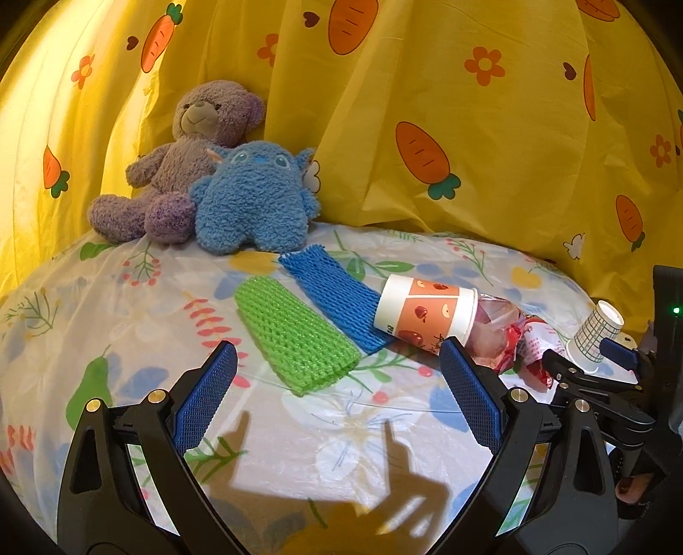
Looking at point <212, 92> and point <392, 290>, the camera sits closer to point <392, 290>.
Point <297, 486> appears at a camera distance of 0.117 m.
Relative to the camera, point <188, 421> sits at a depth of 0.064 m.
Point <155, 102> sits 0.376 m from the camera.
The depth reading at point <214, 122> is 0.381 m.
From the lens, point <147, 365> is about 0.169 m away.
